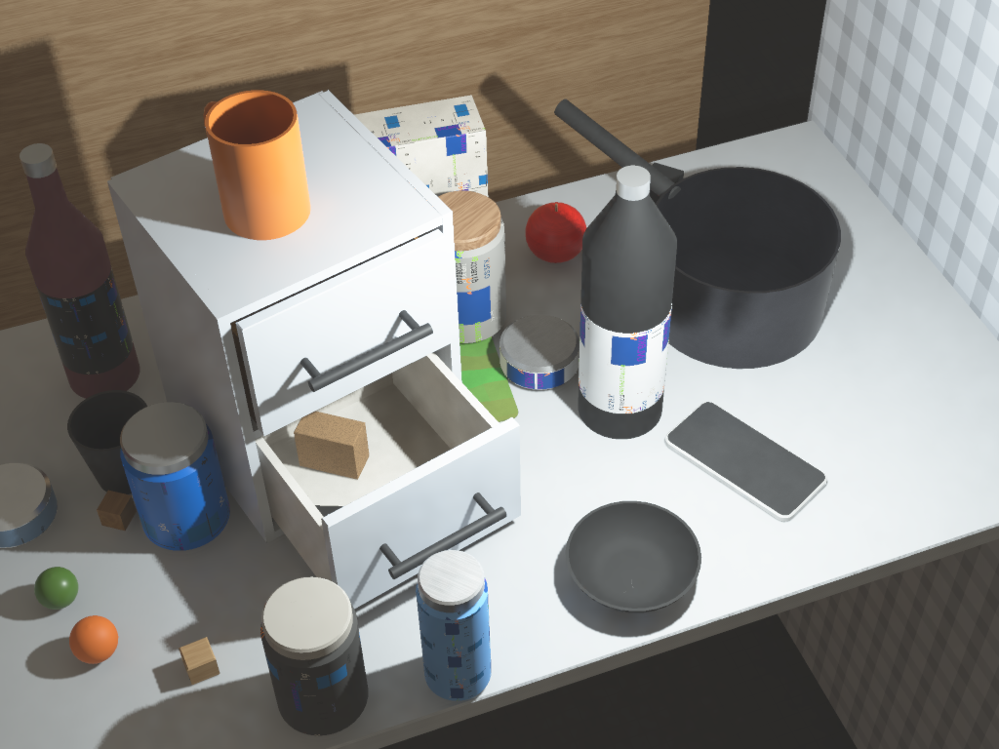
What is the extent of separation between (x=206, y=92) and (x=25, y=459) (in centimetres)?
61.5

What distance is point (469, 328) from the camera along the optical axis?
5.306ft

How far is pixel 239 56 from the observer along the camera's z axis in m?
1.928

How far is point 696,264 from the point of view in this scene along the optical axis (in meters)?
1.716

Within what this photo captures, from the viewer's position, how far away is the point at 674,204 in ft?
5.443

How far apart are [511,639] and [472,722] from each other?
1024 millimetres

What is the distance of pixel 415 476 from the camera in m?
1.328

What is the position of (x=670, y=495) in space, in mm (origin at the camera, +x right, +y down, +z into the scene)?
(170, 120, 1496)

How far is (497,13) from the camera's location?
2023 mm

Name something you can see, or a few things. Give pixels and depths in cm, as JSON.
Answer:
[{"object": "jar", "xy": [314, 655], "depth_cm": 123.0}, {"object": "cube", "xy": [116, 510], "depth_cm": 146.5}]

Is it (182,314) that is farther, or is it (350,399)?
(350,399)

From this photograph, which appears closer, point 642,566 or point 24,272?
point 642,566

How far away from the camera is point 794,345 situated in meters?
1.606

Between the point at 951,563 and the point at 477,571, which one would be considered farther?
the point at 951,563

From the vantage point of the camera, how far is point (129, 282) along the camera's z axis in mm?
2120

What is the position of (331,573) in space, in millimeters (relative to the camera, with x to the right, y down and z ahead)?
(-151, 179, 1358)

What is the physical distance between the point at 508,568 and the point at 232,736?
30.0cm

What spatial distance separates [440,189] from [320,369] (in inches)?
13.69
